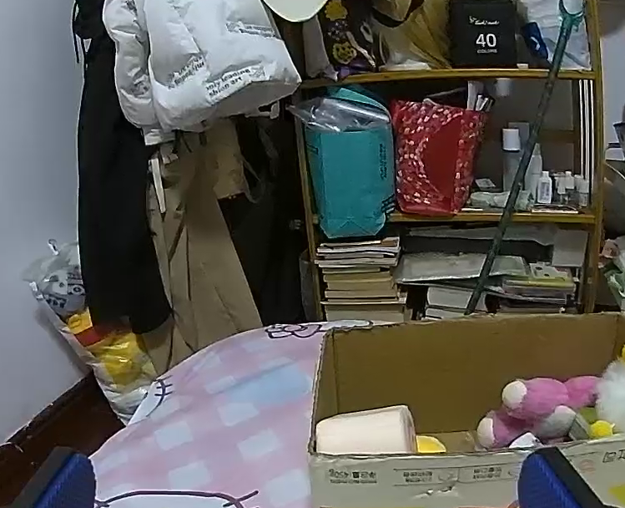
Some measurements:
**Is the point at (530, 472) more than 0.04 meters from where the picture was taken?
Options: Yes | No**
Yes

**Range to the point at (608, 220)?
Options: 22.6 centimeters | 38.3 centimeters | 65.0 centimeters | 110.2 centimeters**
110.2 centimeters

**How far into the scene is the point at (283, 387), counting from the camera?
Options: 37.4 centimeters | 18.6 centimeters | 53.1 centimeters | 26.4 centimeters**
53.1 centimeters

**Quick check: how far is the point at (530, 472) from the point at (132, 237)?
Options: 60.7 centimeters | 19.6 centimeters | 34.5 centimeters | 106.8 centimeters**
106.8 centimeters

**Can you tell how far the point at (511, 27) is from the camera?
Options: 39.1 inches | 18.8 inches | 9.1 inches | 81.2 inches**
39.1 inches

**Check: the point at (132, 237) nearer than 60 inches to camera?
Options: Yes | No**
Yes

